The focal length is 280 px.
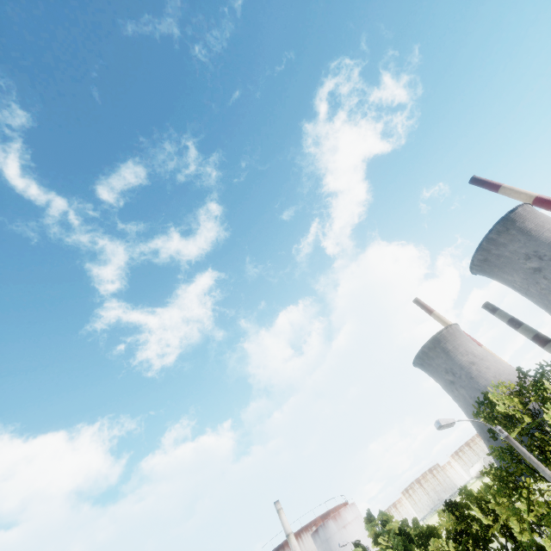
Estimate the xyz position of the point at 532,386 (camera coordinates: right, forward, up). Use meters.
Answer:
(13.96, 14.96, -6.01)

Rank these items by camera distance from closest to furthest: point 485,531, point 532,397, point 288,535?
point 532,397 → point 485,531 → point 288,535

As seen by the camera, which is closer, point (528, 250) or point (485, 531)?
point (485, 531)

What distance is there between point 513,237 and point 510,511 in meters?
79.5

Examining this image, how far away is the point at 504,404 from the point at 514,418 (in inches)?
41.3

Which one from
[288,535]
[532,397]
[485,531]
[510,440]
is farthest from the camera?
[288,535]

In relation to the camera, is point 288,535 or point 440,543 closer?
point 440,543

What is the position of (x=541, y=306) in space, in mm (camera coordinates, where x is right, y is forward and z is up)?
(72666, 75375, -8597)

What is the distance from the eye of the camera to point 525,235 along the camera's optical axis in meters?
74.2

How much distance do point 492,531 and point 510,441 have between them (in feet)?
53.8

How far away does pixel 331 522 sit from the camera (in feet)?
207

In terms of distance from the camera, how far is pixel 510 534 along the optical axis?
20.9 metres

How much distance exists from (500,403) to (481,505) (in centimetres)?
1381

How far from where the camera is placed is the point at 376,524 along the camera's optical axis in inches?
1227

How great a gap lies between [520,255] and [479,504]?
76025mm

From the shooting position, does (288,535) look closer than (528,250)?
Yes

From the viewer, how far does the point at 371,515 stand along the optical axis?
31438 millimetres

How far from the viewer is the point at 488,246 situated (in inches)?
3142

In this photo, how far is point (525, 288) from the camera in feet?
248

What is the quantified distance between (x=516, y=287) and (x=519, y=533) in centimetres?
8121

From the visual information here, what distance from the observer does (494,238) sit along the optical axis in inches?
3093

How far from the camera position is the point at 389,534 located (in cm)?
2866

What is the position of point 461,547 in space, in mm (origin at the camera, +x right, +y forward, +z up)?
(14153, 21016, -20720)
